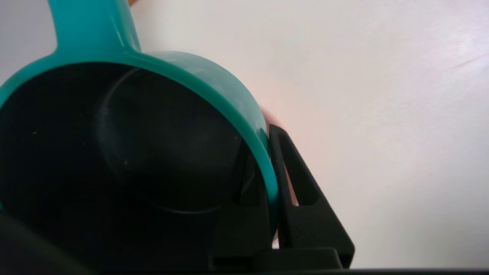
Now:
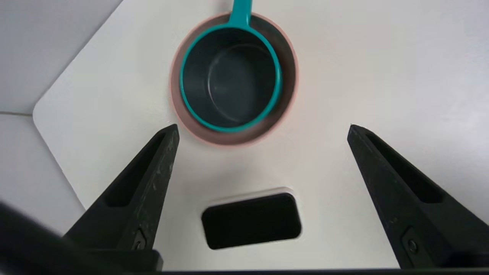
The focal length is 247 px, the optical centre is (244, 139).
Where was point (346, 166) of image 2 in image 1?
[380, 224]
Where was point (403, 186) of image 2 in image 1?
on the gripper
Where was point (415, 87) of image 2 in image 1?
[465, 124]
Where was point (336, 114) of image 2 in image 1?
[360, 166]
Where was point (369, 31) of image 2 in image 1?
[393, 53]
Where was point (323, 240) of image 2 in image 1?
out of view
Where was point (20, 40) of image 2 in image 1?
out of view
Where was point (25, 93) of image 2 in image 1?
out of view
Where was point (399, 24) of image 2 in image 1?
[437, 38]
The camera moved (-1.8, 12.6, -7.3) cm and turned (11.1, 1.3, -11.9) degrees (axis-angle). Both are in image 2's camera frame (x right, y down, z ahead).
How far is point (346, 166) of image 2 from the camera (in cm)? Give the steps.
In image 1: (380, 224)
Lens distortion: small
With the camera's turn undone = (380, 224) rotated by (-11.1, -1.3, 11.9) degrees = (359, 310)
Shift in y = 310 - 166 = 144 px
Pixels from centre = 310 - 139 = 171 px
Depth = (focal length * move down - pixels from centre * move ahead) / shift = (247 * 12.6 - 171 * (-7.3)) / 144 = (3112.2 - (-1248.3)) / 144 = 4360.5 / 144 = 30.3 cm
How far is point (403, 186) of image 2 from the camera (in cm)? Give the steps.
In image 1: it moves with the camera, so can't triangulate
Depth by eye ≈ 8.3 cm
